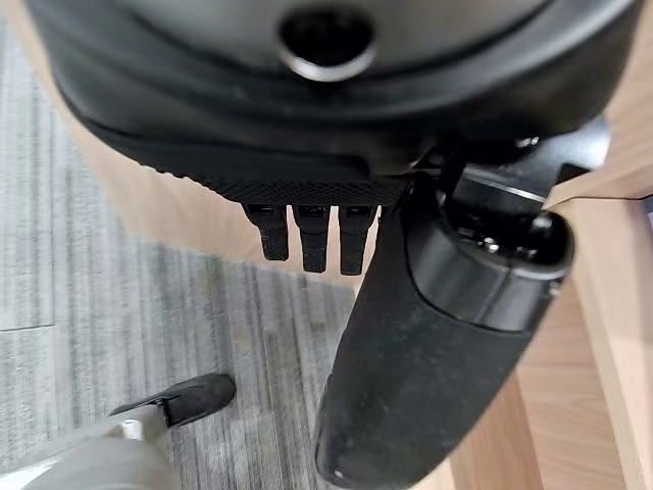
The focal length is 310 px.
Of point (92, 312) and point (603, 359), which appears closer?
point (603, 359)

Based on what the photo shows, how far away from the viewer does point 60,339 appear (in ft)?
1.657

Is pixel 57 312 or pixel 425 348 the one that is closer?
pixel 425 348

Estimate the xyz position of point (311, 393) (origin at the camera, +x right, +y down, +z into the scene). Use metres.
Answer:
(-0.061, 0.282, 0.634)

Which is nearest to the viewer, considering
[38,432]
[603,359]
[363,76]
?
[363,76]

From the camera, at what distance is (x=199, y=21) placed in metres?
0.042

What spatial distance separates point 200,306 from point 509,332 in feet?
2.012

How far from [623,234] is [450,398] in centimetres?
37.3

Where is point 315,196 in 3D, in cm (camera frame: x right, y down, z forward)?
(-0.7, -1.7, 8.6)

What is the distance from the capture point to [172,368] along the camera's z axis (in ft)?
1.809

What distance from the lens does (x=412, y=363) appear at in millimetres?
64

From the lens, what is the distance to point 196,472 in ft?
1.760

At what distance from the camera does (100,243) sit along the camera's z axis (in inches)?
21.60

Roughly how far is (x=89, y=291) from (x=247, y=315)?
267 mm

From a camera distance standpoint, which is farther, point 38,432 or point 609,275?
point 38,432

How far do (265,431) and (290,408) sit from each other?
5.8 cm

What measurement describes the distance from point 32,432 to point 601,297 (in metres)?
0.790

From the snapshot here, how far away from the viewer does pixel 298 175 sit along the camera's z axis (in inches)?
2.50

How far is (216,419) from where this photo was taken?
1.847 ft

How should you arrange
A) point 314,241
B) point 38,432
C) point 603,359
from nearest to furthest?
point 314,241, point 603,359, point 38,432

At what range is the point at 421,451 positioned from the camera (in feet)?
0.242

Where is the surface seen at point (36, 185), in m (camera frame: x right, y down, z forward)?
(-0.533, -0.124, 0.533)
